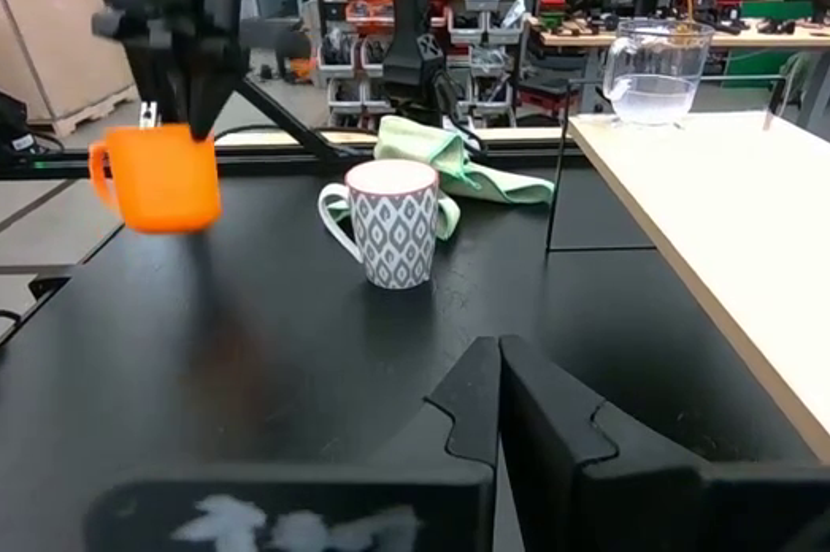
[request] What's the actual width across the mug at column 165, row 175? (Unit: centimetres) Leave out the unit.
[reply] 10.8
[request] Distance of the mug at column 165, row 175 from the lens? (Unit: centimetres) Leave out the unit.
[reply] 43.4
